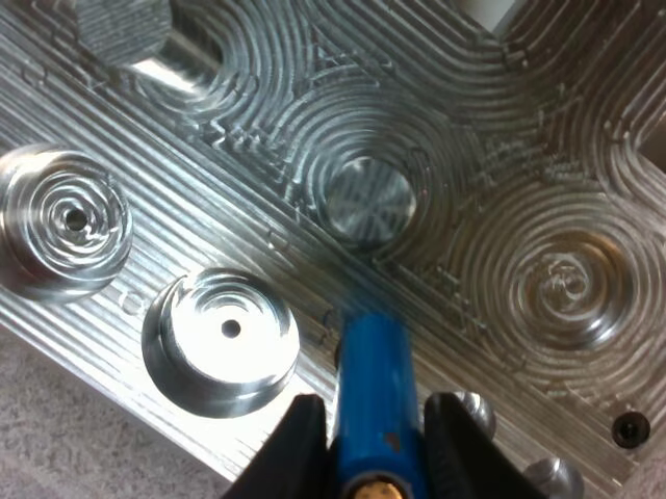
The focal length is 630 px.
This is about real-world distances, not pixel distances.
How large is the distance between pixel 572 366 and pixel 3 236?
0.506ft

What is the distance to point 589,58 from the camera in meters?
0.160

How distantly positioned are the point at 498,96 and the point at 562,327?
0.208ft

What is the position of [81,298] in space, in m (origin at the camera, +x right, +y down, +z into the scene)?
(-0.069, 0.010, 0.169)

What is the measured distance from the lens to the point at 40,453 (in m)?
0.234

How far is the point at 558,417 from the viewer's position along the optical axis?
17.3 centimetres

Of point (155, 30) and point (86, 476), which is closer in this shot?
point (155, 30)

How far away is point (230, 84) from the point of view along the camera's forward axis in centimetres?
15.9

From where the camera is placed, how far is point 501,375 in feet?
0.563

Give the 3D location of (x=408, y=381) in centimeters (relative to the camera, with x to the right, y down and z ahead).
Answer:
(1.4, 2.4, 12.7)

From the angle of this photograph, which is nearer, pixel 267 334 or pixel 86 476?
pixel 267 334

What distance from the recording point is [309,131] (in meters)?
0.162

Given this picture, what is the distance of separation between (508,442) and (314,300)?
0.216 feet

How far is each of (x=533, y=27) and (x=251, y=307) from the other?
0.334 feet

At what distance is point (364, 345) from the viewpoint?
0.453ft

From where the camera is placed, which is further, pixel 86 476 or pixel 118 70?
pixel 86 476

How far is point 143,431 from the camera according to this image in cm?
23.4

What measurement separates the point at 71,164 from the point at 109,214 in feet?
0.051

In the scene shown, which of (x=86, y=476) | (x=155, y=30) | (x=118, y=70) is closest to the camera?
(x=155, y=30)

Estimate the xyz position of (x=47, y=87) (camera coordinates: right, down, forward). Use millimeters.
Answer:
(-73, -43, 160)

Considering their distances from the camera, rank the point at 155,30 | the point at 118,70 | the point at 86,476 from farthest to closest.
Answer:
the point at 86,476, the point at 118,70, the point at 155,30

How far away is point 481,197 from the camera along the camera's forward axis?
0.540ft

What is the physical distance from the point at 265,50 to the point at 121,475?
165 mm
